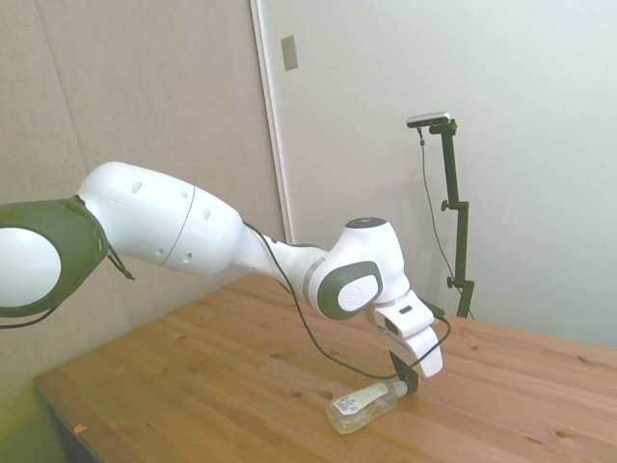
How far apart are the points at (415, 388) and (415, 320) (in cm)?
19.0
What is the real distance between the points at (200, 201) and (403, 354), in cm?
42.1
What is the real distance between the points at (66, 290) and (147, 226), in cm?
10.1
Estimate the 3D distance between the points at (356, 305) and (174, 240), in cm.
27.2
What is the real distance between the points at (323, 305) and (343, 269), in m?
0.06
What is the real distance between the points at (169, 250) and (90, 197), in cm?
9.7
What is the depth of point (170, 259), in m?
0.44
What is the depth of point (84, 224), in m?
0.37
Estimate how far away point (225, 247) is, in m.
0.46
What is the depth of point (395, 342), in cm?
64.6
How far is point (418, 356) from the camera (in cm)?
57.2
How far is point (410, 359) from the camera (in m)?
0.61
